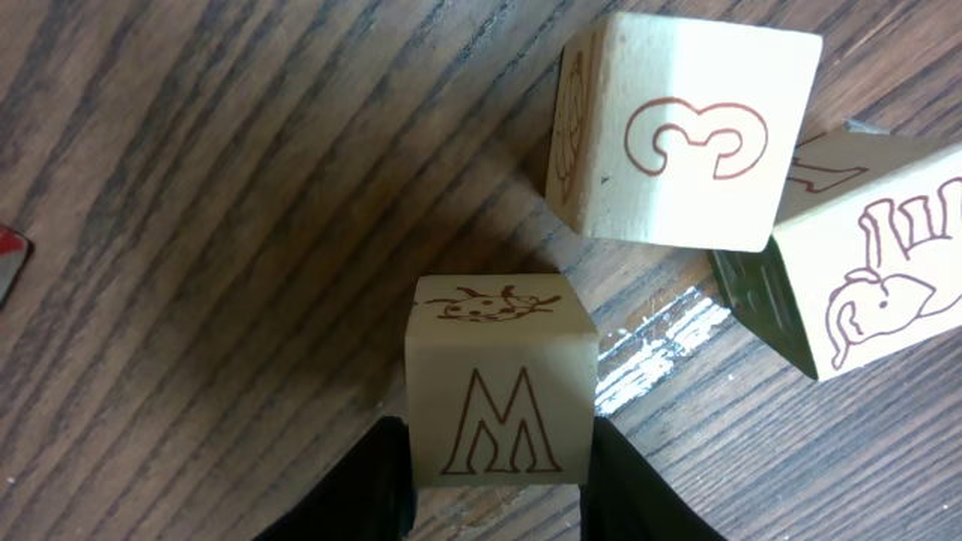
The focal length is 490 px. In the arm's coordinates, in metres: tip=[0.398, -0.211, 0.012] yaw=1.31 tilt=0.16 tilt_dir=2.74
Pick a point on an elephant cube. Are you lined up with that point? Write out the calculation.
Elephant cube: at (847, 292)
Spot straight below the gripper: (477, 444)
Gap right in the image ≈ 0.056 m
Gap up in the image ≈ 0.037 m
Image right, in the arm's axes = (cos(yaw), sin(yaw)) = (cos(1.31), sin(1.31)) = (0.258, 0.966)
Image up, in the arm's axes = (-sin(yaw), cos(yaw)) = (-0.966, 0.258)
Move = gap right × image right + gap up × image up = 0.056 × (0.258, 0.966) + 0.037 × (-0.966, 0.258) = (-0.021, 0.064) m
Goal = tip + move = (0.398, -0.211) + (-0.021, 0.064) = (0.377, -0.147) m
Distance to move = √((-0.021)² + 0.064²) = 0.067 m
Lined up (within 0.02 m)? 0.067 ≥ 0.02, so no
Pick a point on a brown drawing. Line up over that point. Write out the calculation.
Brown drawing: at (899, 290)
Spot straight below the gripper: (477, 444)
Gap right in the image ≈ 0.065 m
Gap up in the image ≈ 0.037 m
Image right, in the arm's axes = (cos(yaw), sin(yaw)) = (cos(1.31), sin(1.31)) = (0.258, 0.966)
Image up, in the arm's axes = (-sin(yaw), cos(yaw)) = (-0.966, 0.258)
Move = gap right × image right + gap up × image up = 0.065 × (0.258, 0.966) + 0.037 × (-0.966, 0.258) = (-0.019, 0.072) m
Goal = tip + move = (0.398, -0.211) + (-0.019, 0.072) = (0.379, -0.139) m
Distance to move = √((-0.019)² + 0.072²) = 0.074 m
Lined up already (within 0.02 m)? 0.074 ≥ 0.02, so no
